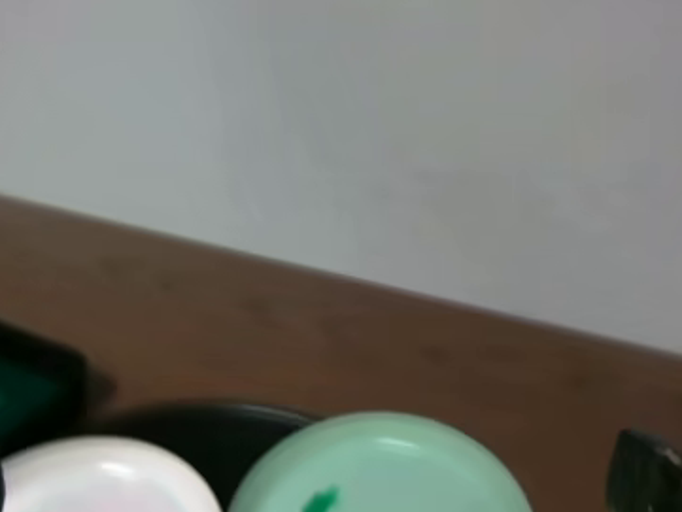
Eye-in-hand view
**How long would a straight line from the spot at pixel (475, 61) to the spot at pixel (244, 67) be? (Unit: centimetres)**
24.3 cm

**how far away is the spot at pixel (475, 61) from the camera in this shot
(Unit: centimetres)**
56.7 cm

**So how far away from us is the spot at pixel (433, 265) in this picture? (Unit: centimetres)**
66.2 cm

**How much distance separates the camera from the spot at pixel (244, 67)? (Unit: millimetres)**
654 mm

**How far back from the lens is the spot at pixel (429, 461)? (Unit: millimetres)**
432 mm

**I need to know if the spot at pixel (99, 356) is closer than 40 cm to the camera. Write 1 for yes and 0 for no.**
0

